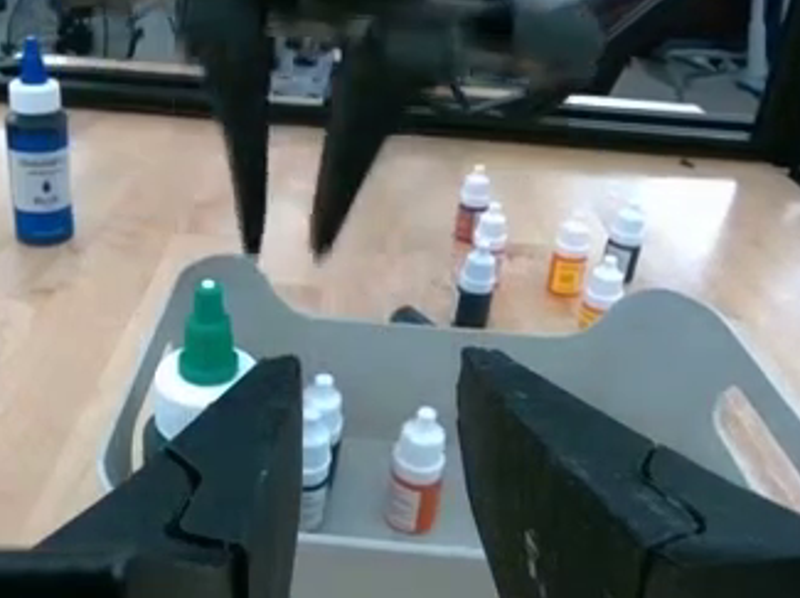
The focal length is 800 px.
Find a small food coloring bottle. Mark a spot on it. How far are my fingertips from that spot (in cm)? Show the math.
Where the fingertips would meet: at (373, 370), depth ≈ 11.0 cm
Small food coloring bottle: at (569, 262), depth ≈ 43.6 cm
Forward = object depth − fingertip depth = 43.6 − 11.0 = 32.6 cm
Right of the fingertips ≈ 13.8 cm
Down from the fingertips ≈ -0.2 cm
Straight-line distance = √(forward² + right² + down²) = √(32.6² + 13.8² + (-0.2)²) = 35.4 cm
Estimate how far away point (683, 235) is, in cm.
52.5
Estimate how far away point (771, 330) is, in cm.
41.9
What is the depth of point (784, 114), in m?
0.645
